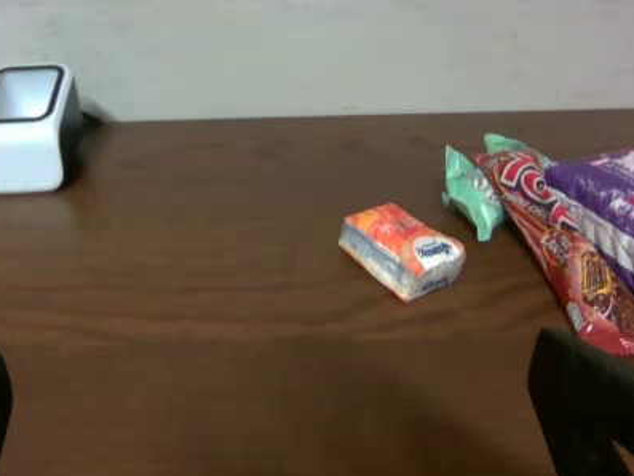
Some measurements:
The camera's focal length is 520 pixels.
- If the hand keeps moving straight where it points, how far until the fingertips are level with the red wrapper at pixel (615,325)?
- 17.8 cm
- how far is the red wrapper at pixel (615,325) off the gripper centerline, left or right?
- right by 21.4 cm
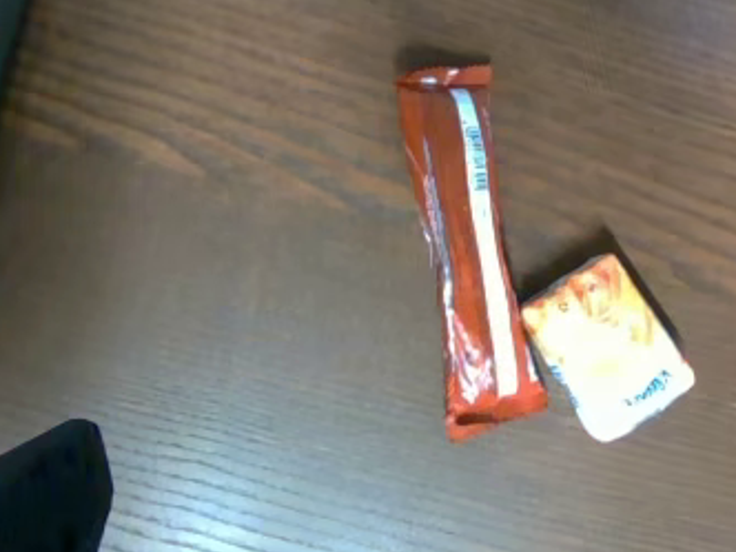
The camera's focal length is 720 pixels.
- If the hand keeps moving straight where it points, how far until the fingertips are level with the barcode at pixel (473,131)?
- 25.5 cm
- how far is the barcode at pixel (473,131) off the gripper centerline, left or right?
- right by 1.2 cm
